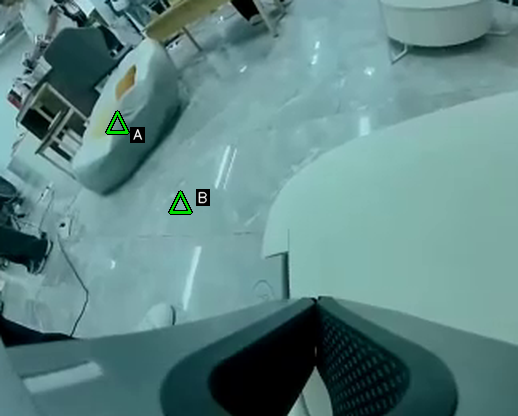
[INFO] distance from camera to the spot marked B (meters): 0.94
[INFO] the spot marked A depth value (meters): 1.07
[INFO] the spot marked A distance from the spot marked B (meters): 0.54
